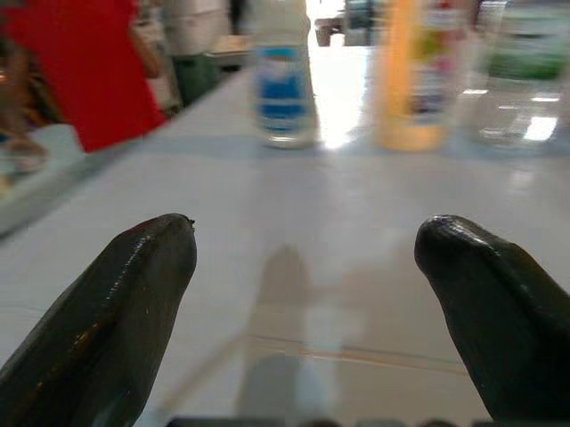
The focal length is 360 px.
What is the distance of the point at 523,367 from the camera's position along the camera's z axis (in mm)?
64

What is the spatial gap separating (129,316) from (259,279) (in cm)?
13.1

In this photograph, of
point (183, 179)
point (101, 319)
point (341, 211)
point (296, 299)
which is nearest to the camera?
point (101, 319)

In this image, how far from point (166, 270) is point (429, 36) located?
0.763 ft

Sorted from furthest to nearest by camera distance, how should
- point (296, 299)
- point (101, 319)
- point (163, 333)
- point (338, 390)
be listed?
point (296, 299)
point (338, 390)
point (163, 333)
point (101, 319)

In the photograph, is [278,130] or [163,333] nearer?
[163,333]

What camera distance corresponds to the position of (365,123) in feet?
1.135

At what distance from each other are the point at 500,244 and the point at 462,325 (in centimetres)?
2.0

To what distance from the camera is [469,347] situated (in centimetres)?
7.9

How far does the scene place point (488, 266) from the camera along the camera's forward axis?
7.2 cm

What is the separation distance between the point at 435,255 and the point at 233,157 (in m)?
0.249

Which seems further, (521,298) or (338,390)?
(338,390)

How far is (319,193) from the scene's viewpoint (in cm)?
25.5

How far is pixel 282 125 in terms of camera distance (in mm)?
296

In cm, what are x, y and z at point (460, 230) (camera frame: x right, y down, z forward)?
(4.0, 0.4, 8.6)

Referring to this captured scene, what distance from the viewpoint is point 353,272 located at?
18.9cm

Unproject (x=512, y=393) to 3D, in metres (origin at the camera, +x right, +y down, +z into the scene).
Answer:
(0.042, 0.034, 0.067)

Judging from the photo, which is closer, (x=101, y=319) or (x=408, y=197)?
(x=101, y=319)

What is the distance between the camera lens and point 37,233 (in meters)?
0.257

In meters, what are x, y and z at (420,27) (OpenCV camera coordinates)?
(0.085, -0.119, 0.231)

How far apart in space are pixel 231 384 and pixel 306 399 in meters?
0.032

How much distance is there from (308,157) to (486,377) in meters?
0.242

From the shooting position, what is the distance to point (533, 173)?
0.819 feet
